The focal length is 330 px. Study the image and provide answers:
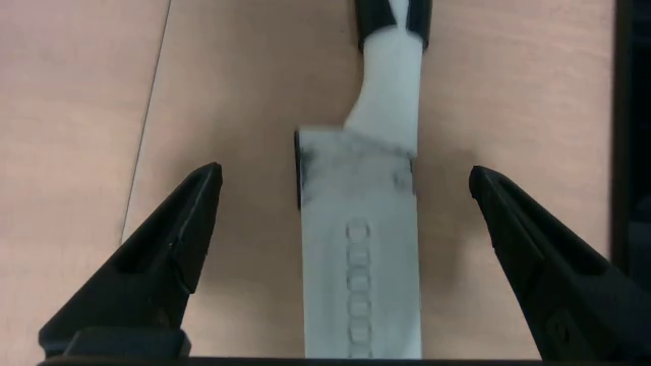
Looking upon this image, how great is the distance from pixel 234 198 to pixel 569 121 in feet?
0.521

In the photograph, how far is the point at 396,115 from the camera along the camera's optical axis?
134 millimetres

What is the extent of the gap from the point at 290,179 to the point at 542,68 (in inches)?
5.21

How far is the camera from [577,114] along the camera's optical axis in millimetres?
157

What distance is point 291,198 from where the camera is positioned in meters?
0.145

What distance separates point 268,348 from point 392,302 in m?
0.054

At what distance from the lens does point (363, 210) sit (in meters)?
0.129

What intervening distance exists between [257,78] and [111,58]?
0.067 metres

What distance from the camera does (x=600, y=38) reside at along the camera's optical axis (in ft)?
0.531

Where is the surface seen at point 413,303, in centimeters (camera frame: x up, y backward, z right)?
(-4.8, -13.0, 3.5)

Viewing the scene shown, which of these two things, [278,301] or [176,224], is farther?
[278,301]

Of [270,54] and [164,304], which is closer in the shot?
[164,304]

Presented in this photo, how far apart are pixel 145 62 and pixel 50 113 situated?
4.7 cm

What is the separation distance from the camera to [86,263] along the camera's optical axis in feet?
0.450

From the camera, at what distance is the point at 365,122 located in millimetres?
134

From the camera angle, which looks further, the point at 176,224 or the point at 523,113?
the point at 523,113

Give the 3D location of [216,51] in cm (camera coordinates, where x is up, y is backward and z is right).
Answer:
(6.0, -15.4, -5.0)

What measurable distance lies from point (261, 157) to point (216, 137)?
0.87 inches

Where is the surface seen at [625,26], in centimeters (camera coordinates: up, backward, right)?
(7.6, -16.2, 14.6)

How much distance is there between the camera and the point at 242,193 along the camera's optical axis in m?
0.145

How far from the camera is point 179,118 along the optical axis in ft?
0.486
